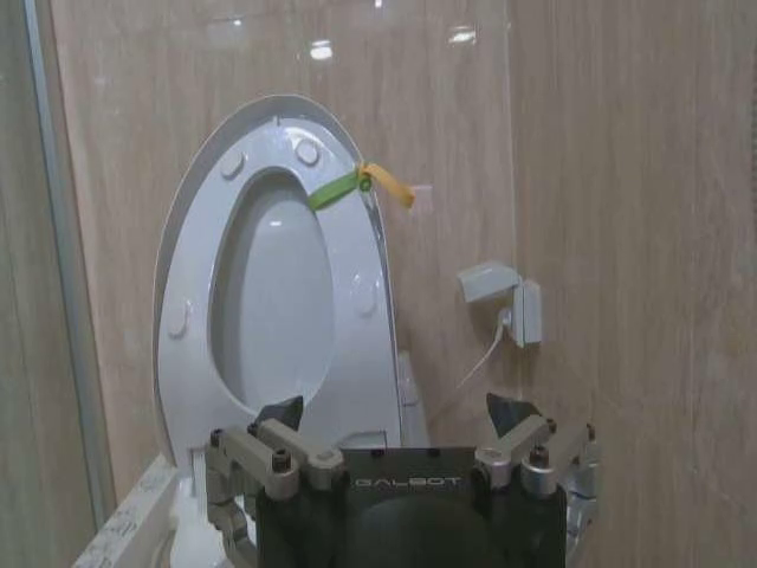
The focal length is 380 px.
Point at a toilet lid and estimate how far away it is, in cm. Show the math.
Position in the image: (272, 307)
Endpoints: (155, 290), (385, 264)
Size in the image = sqrt((385 - 155)^2 + (290 - 264)^2) = 231 px
Real size ≈ 36.8 cm
Depth = focal length * real size / size in the image = 380 * 36.8 / 231 = 60.5 cm
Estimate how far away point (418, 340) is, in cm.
94.1
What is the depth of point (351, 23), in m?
0.881
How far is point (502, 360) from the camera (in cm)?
91.8
